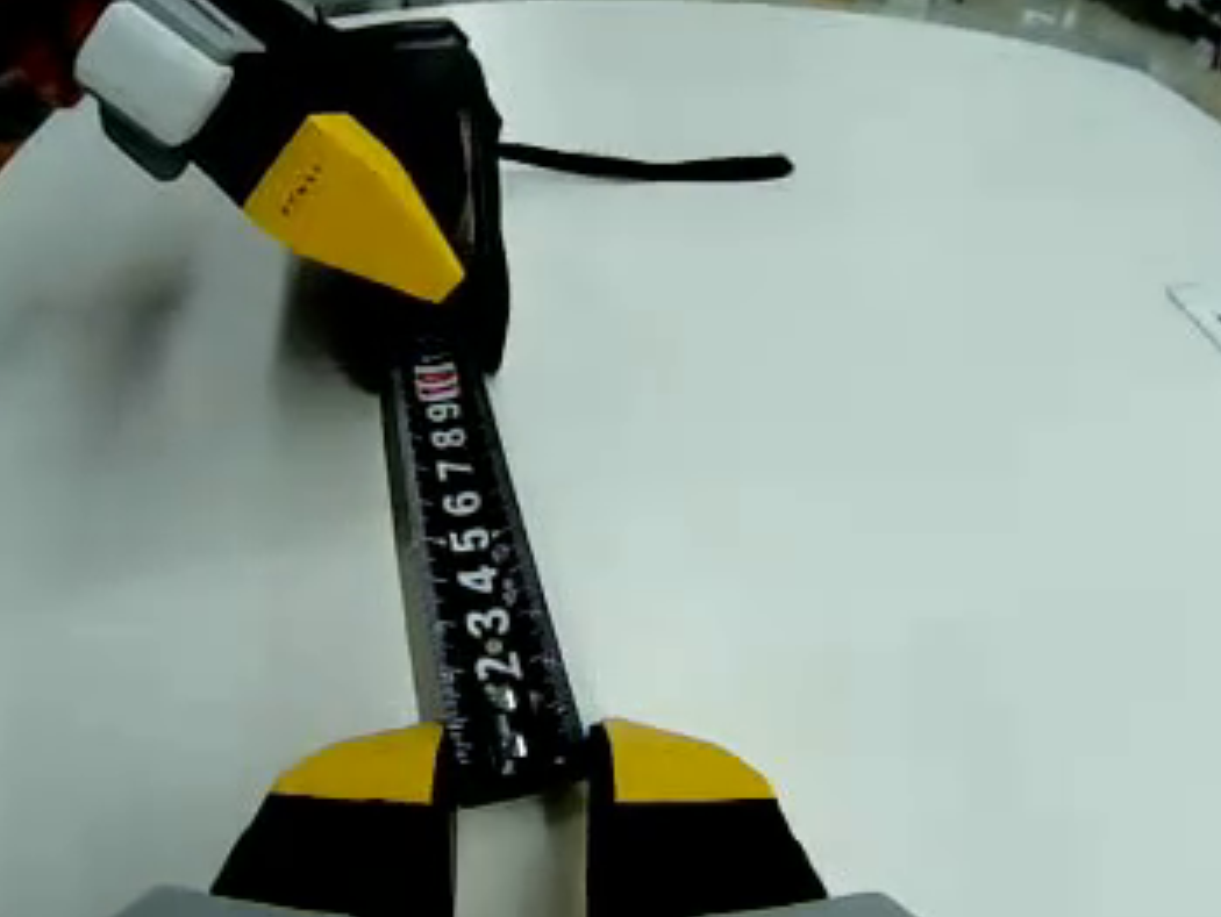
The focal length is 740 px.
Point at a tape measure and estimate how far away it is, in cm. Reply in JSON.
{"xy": [497, 685], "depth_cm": 11.7}
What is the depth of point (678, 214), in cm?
27.9
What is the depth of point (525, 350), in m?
0.217
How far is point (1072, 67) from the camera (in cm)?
55.1
